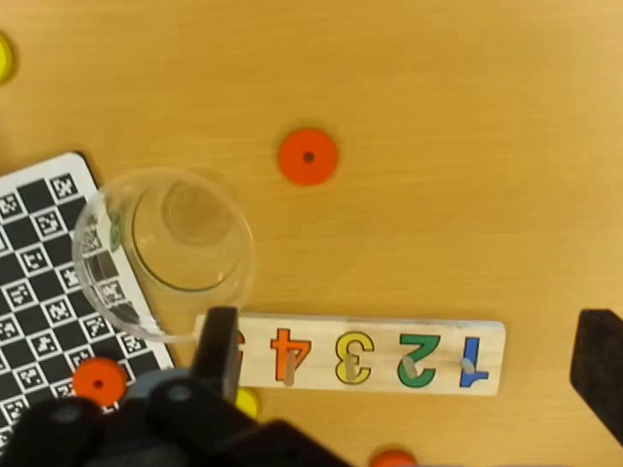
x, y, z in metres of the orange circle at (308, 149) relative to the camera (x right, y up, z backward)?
0.012, 0.062, -0.407
